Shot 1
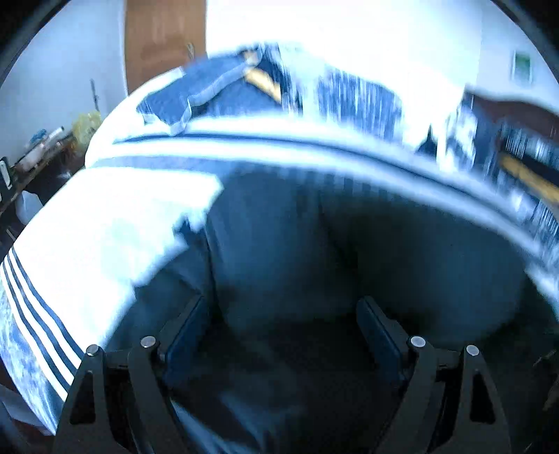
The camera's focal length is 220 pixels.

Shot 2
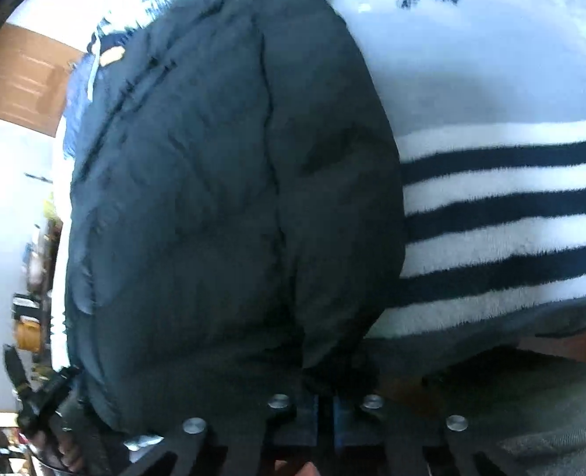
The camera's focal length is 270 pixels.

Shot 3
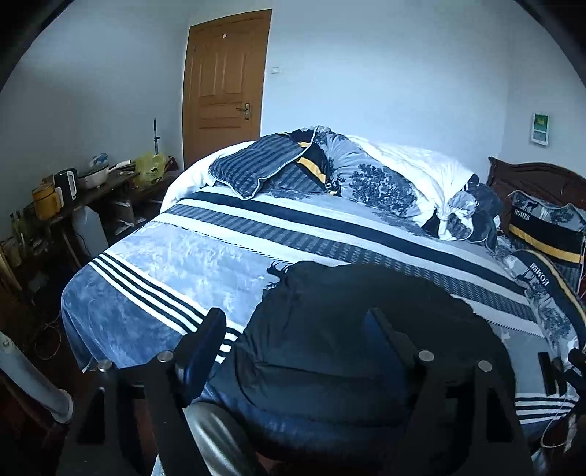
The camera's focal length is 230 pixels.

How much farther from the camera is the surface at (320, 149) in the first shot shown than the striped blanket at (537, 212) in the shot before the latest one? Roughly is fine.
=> 40 cm.
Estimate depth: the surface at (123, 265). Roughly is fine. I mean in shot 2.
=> ~19 cm.
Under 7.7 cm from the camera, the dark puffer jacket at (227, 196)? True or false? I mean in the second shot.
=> False.
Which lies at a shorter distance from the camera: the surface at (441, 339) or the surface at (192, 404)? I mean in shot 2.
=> The surface at (441, 339).
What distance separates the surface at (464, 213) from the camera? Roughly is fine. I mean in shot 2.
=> ~9 cm.
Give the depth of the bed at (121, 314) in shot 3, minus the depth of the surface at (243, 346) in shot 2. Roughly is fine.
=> 23 cm.
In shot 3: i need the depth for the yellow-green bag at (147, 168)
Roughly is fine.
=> ~133 cm.
